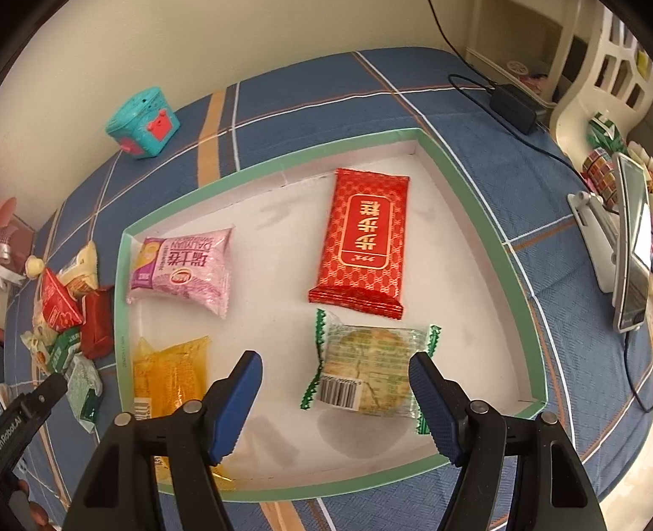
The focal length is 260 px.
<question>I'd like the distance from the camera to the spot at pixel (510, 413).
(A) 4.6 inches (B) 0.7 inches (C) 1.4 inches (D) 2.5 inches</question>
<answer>A</answer>
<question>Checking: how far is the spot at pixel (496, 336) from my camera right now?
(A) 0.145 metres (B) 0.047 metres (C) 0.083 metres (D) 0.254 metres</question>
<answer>A</answer>
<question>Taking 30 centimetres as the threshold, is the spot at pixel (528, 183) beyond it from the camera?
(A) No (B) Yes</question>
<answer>A</answer>
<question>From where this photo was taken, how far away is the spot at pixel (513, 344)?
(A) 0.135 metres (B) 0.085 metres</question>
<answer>A</answer>
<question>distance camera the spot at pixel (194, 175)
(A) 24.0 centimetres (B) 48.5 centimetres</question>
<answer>A</answer>
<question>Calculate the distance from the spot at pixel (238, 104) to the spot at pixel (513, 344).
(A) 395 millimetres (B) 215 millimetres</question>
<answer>A</answer>
